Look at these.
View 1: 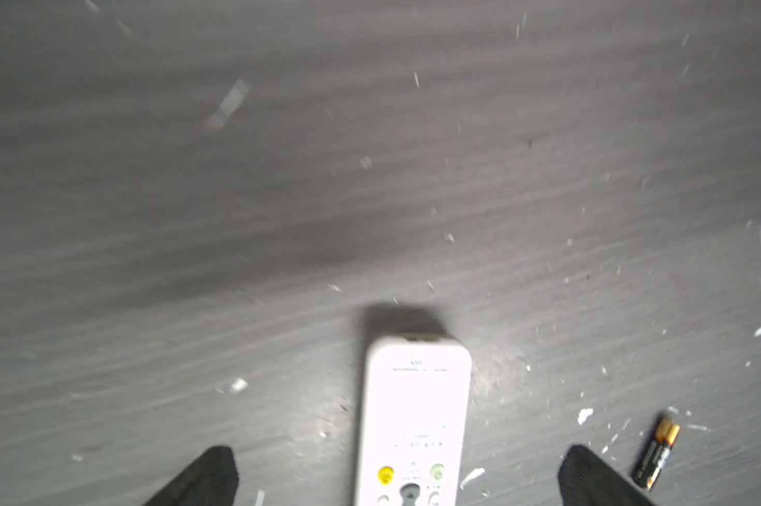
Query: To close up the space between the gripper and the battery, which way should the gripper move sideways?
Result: right
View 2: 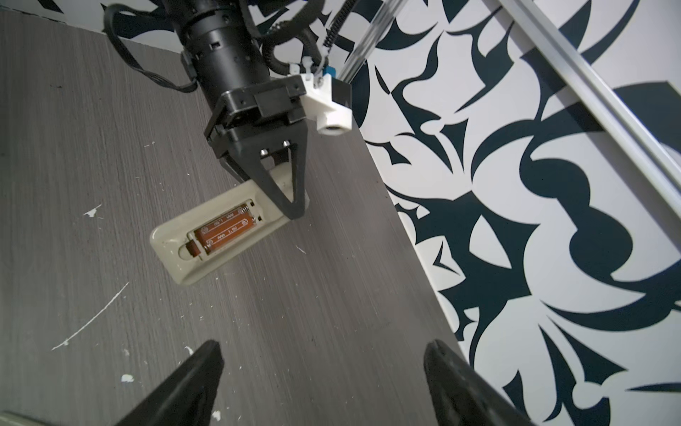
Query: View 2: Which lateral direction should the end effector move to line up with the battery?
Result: left
